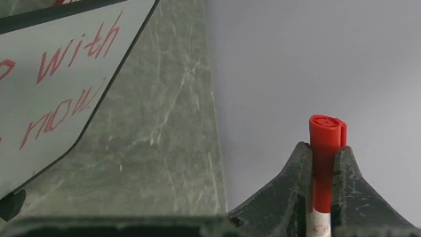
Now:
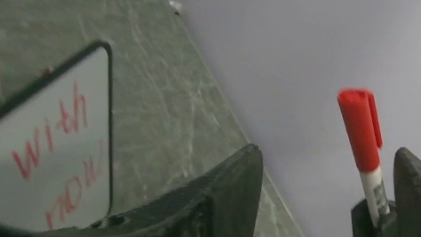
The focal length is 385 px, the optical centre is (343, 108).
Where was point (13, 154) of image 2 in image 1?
[44, 54]
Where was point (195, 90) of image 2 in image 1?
[191, 66]
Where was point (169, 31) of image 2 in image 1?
[189, 3]
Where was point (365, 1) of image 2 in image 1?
[379, 52]
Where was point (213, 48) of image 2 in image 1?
[221, 35]
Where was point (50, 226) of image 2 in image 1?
[25, 138]
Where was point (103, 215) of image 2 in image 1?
[67, 148]
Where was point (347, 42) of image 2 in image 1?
[349, 81]
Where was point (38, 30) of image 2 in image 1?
out of view
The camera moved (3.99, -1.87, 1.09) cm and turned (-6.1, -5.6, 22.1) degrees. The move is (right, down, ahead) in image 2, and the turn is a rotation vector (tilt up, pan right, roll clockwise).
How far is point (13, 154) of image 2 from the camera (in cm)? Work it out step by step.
In image 1: (44, 54)
Lens distortion: too large to triangulate
Depth ≈ 22.7 cm
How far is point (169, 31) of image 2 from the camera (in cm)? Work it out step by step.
In image 1: (189, 3)
Lens distortion: small
Without the rotation = (189, 3) rotated by (6.1, 5.6, -22.1) degrees = (192, 22)
Shift in x = 192 − 169 = 23 px
Pixels from centre = 192 − 343 = -151 px
Depth = (focal length × move right − pixels from centre × move ahead) ÷ shift = (385 × 3.99 − (-151) × 1.09) ÷ 23 = (1536.15 − (-164.59)) ÷ 23 = 1700.74 ÷ 23 = 73.9 cm
